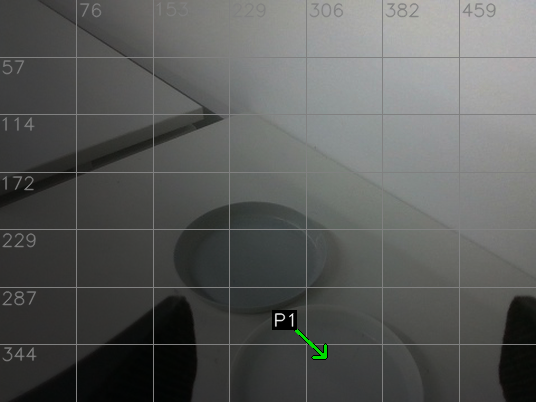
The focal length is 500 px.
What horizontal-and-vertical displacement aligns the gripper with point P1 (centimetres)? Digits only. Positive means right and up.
[-0.5, -26.7]
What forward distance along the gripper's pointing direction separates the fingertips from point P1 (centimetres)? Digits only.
33.9
